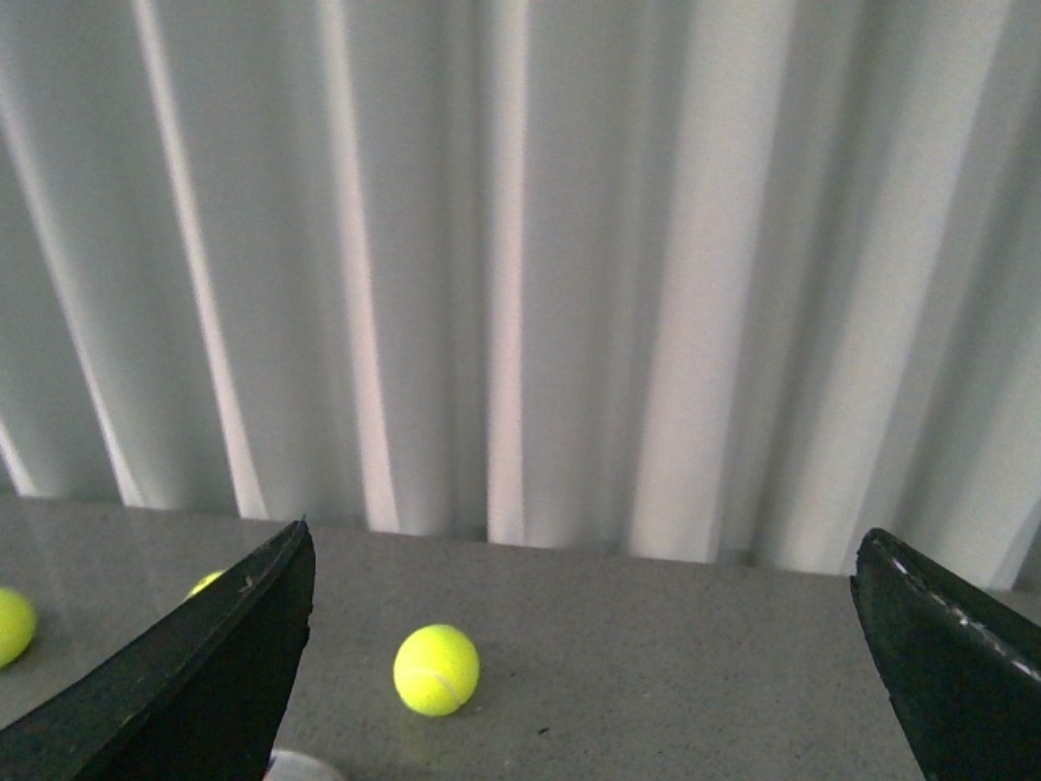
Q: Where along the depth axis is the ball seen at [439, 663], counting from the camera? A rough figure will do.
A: Close to 20 inches.
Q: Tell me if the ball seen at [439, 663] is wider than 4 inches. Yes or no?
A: no
